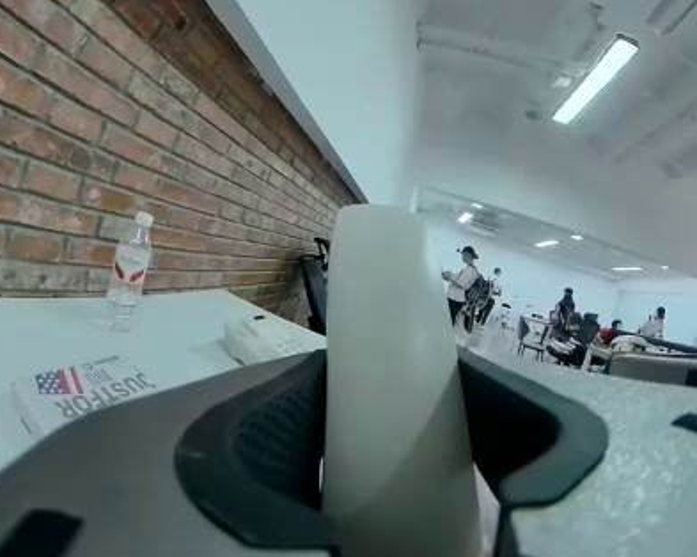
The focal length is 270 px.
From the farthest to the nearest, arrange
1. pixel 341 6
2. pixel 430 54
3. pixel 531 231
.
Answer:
1. pixel 531 231
2. pixel 430 54
3. pixel 341 6

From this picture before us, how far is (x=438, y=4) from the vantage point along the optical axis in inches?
54.98

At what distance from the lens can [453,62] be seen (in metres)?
1.917

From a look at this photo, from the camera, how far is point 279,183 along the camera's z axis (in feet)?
3.456

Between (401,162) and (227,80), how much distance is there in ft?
7.744

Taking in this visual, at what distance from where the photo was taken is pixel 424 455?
78mm

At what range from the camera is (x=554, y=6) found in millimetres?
948

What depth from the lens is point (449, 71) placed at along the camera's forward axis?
6.774 feet

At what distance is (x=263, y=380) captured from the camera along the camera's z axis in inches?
2.93

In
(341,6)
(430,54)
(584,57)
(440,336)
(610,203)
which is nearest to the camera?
(440,336)

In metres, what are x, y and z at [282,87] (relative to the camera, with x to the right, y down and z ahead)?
(-0.215, -0.556, 0.670)

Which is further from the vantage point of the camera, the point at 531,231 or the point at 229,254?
the point at 531,231

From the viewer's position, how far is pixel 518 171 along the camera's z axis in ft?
9.065

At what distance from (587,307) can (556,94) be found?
4161 millimetres

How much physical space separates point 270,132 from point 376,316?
0.968 m

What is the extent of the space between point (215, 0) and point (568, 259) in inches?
223.58

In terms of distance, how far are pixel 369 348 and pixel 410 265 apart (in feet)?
0.113

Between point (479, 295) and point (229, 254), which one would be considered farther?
point (479, 295)

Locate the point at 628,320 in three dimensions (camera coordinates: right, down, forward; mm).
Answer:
(5159, 1093, 3544)

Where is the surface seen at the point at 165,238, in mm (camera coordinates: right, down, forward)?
(-486, -87, 653)

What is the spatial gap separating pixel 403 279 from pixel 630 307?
628.2 cm

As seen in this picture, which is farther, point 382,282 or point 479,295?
point 479,295

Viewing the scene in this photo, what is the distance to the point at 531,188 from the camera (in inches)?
108.27
